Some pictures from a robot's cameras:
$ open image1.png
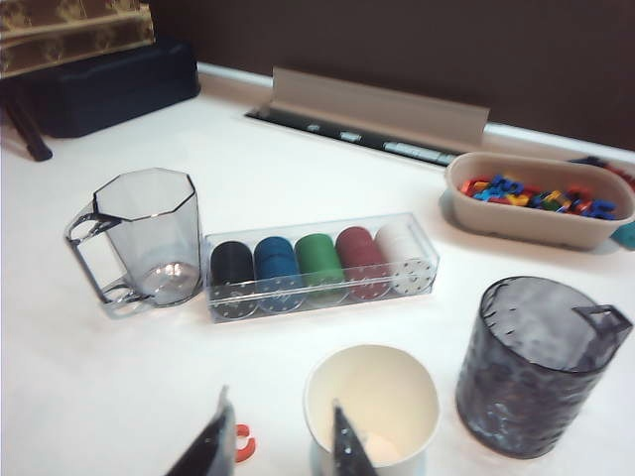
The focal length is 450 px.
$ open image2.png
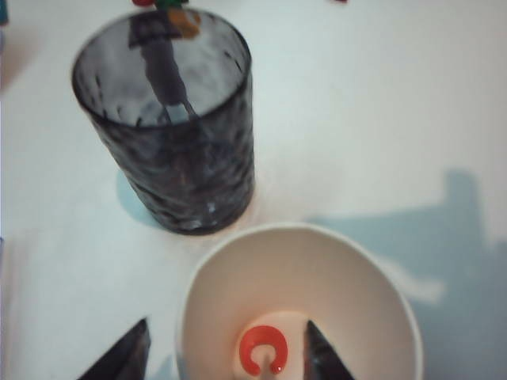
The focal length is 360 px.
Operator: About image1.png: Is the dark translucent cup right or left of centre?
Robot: Right.
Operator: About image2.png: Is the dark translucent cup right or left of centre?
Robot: Left.
